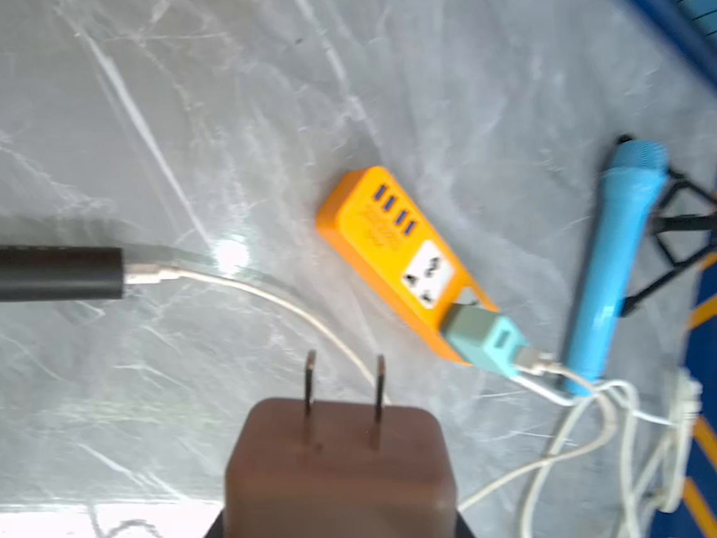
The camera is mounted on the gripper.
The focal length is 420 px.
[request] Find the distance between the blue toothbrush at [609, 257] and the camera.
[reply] 16.5 inches from the camera.
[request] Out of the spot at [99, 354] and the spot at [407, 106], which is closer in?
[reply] Pretty sure it's the spot at [99, 354].
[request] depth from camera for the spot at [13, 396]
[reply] 7.8 inches.
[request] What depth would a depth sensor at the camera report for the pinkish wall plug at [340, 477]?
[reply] I'd estimate 2.8 inches.
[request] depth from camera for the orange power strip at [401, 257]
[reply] I'd estimate 11.0 inches.
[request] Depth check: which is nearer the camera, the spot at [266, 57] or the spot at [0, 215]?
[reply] The spot at [0, 215] is closer to the camera.
